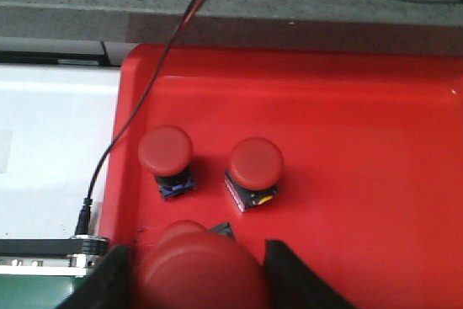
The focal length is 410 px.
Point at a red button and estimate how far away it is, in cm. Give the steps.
Position in the image: (257, 161)
Edge pixels: (230, 163), (283, 163)
Span in pixels = 283 - 230 = 53 px
Real span ≈ 3.6 cm
Distance = focal length * real span / span in pixels = 410 * 3.6 / 53 = 27.8 cm
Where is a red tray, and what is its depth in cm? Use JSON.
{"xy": [369, 127], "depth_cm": 37.2}
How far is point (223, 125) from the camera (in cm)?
37.4
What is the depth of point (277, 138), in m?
0.368
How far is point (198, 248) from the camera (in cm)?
10.7
